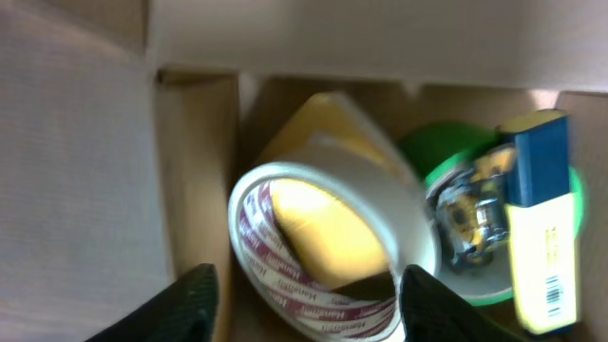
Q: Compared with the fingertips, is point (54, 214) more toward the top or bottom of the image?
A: top
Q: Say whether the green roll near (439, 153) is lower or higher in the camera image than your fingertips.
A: higher
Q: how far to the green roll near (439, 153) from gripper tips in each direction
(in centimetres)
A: right: 6.2, then up: 1.8, then forward: 6.0
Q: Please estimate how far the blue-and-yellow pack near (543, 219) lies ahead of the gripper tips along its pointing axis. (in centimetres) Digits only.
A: 3.4
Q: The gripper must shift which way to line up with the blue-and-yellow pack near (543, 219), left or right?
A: right
